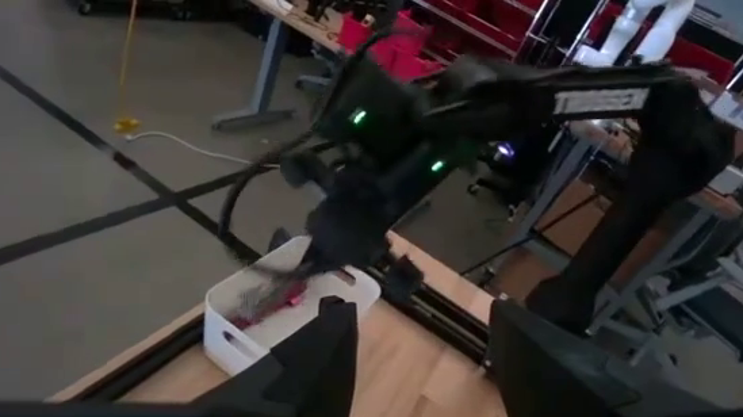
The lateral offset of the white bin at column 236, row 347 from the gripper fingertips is 17 cm to the left.
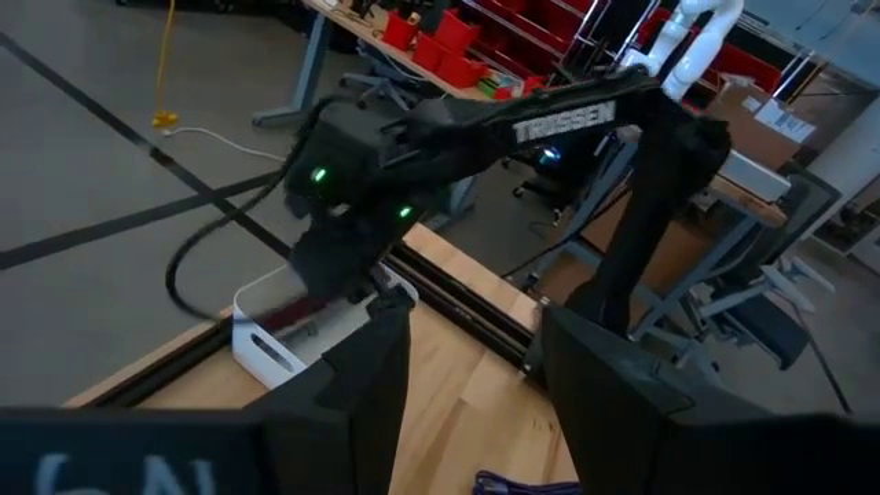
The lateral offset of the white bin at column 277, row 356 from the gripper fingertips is 18 cm to the left.
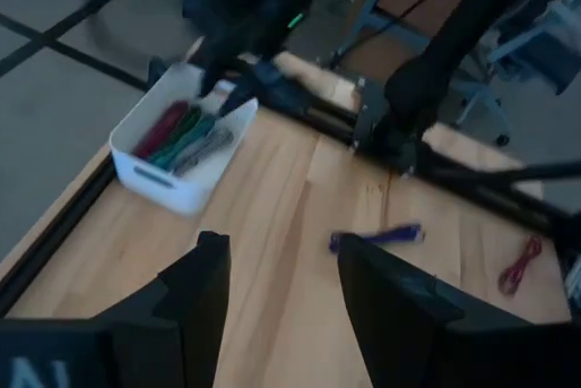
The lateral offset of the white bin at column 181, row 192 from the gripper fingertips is 10 cm to the left.
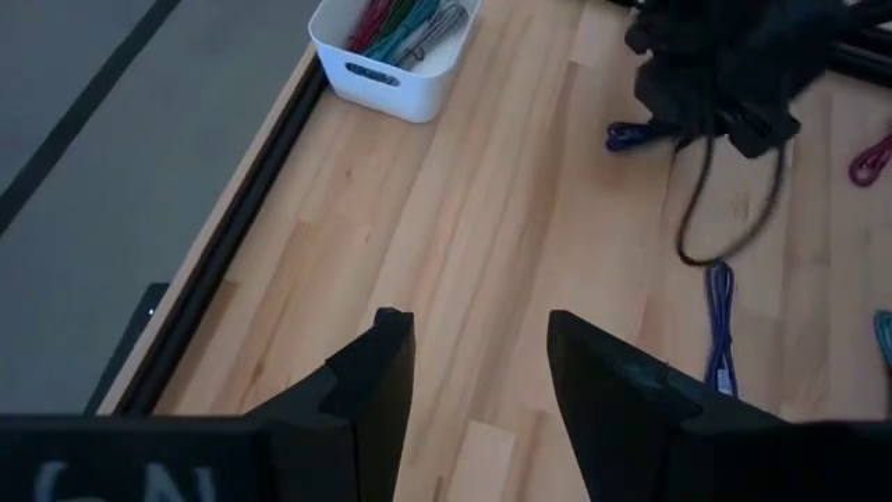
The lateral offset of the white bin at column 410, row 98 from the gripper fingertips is 5 cm to the left.
